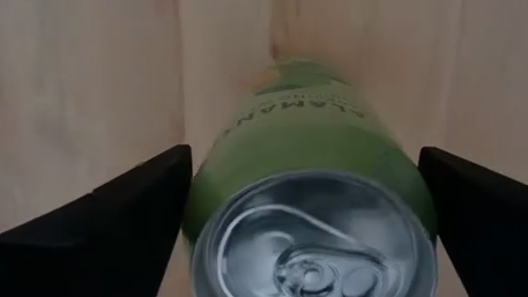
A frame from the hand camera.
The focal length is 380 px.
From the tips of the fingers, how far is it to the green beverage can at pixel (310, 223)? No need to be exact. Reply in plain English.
Straight-line range from the fingertips to the green beverage can: 3 cm.
